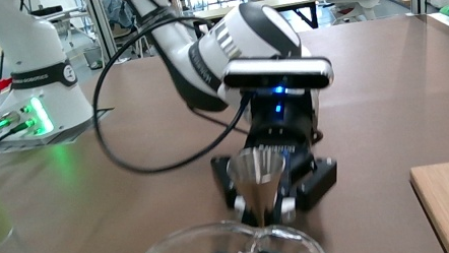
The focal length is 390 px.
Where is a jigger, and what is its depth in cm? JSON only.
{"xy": [255, 171], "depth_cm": 25.8}
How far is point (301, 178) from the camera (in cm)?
32.6
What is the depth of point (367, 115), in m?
0.695
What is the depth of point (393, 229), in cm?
41.8
